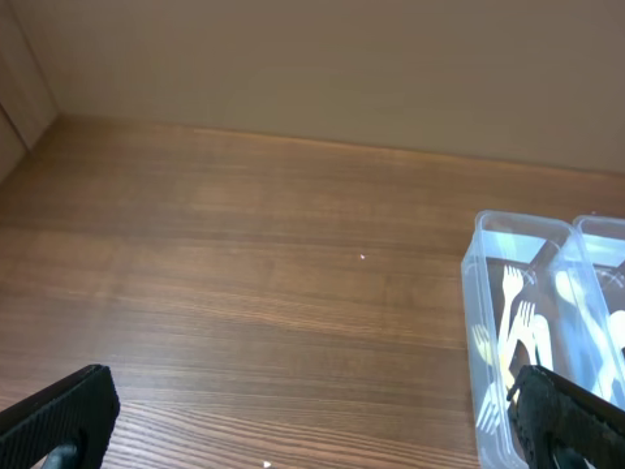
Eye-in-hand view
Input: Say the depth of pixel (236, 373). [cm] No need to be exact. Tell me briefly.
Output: Pixel (236, 373) sits 51 centimetres from the camera.
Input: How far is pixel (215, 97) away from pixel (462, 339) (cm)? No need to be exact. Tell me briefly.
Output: A straight line from pixel (215, 97) to pixel (462, 339) would be 57 centimetres long.
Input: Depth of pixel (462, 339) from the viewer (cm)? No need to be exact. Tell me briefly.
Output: From the viewpoint of this photo, pixel (462, 339) is 55 centimetres away.
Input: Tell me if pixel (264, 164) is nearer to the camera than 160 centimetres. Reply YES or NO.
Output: YES
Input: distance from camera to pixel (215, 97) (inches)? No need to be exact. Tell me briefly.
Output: The camera is separated from pixel (215, 97) by 30 inches.
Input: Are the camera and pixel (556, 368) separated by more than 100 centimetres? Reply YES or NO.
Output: NO
